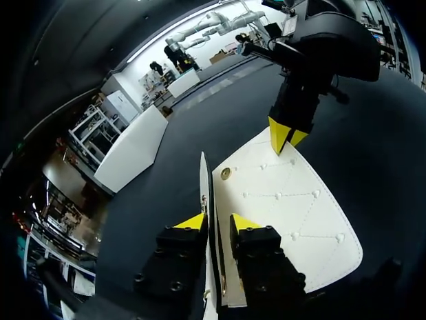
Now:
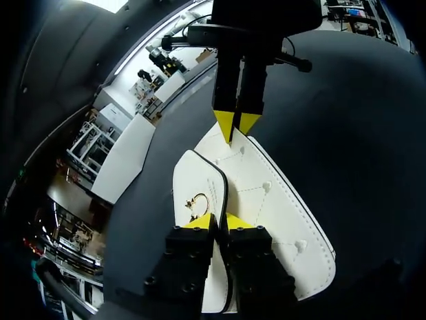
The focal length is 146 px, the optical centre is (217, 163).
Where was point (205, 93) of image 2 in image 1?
[226, 96]
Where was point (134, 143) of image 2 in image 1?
[147, 134]
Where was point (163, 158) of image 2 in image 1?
[180, 154]
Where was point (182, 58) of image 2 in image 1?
[196, 57]
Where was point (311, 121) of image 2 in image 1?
[335, 143]
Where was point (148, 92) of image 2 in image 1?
[158, 85]
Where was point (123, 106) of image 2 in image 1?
[130, 95]
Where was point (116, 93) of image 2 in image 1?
[126, 81]
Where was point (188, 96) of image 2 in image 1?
[207, 96]
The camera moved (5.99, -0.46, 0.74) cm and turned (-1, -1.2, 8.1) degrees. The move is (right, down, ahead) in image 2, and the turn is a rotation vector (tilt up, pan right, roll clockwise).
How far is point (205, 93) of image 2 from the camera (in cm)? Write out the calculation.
In image 1: (226, 96)
Lens distortion: too large to triangulate
Estimated depth: about 55.1 cm
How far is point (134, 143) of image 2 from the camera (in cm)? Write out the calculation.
In image 1: (147, 134)
Lens distortion: too large to triangulate
Estimated depth: about 54.8 cm
